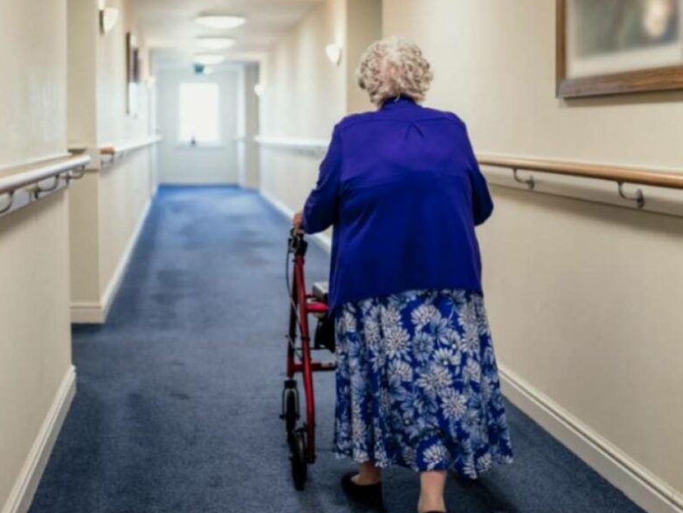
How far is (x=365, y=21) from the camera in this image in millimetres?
8955

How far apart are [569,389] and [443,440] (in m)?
0.95

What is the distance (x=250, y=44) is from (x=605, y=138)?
12320mm

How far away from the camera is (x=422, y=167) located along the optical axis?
2.94 m

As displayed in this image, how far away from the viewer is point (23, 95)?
326cm

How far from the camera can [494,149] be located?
180 inches

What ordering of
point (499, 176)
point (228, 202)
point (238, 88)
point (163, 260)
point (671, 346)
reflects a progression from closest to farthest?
point (671, 346)
point (499, 176)
point (163, 260)
point (228, 202)
point (238, 88)

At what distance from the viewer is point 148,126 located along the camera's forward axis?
14960 mm

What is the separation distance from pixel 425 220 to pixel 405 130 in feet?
0.92

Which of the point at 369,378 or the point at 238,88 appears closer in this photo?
the point at 369,378

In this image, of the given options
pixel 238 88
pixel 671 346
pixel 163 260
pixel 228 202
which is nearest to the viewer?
pixel 671 346

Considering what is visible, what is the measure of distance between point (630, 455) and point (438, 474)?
712mm

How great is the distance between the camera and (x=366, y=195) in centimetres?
295

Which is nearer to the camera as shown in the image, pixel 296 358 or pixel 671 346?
pixel 671 346

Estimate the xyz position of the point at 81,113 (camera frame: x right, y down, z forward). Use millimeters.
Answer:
(-1588, -873, 6107)

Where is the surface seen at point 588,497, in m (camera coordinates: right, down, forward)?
(0.80, 0.78, 3.24)

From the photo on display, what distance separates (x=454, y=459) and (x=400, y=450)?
6.7 inches

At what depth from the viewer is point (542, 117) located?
394 cm

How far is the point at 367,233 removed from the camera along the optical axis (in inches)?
116

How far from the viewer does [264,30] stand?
13.1 metres

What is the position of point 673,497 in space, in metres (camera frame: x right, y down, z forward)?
(0.98, 0.71, 2.94)

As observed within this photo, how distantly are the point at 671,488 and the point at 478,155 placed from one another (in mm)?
2157

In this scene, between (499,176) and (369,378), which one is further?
(499,176)
